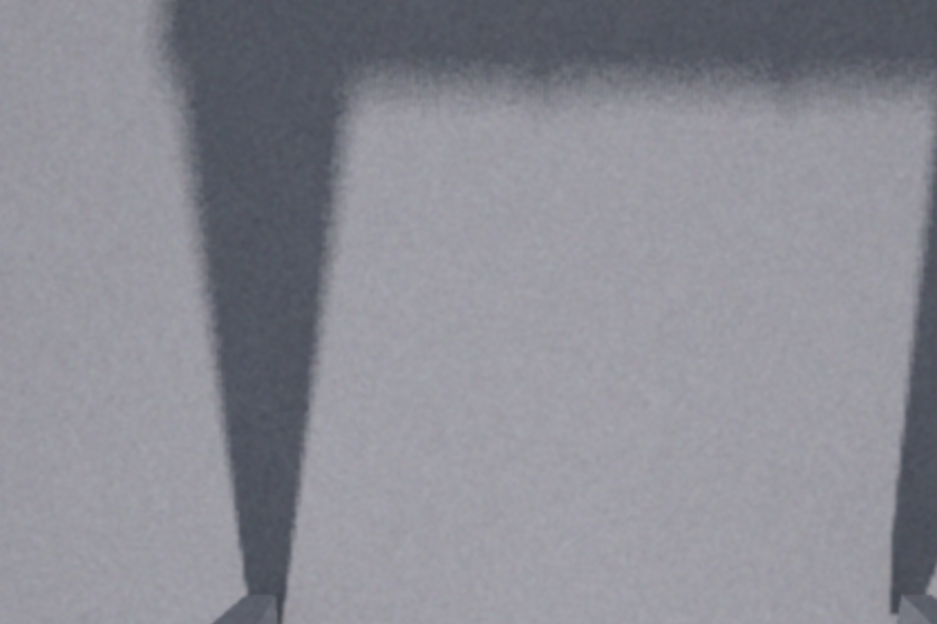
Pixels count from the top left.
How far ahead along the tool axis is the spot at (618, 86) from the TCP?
29 mm or so.
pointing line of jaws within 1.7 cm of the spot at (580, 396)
nope
